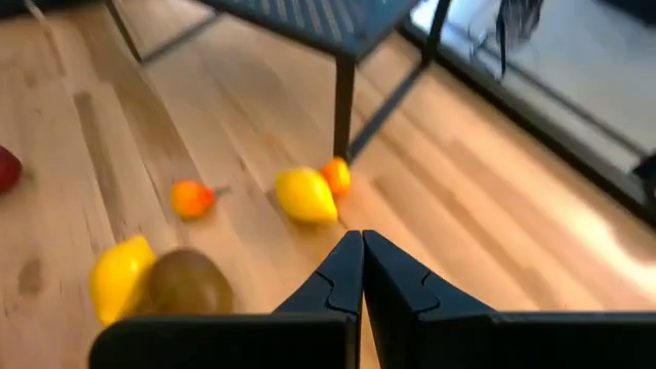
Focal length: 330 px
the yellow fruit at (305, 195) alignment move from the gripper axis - left: 3.5 cm, down: 4.9 cm
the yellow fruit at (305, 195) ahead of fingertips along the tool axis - 15.9 cm
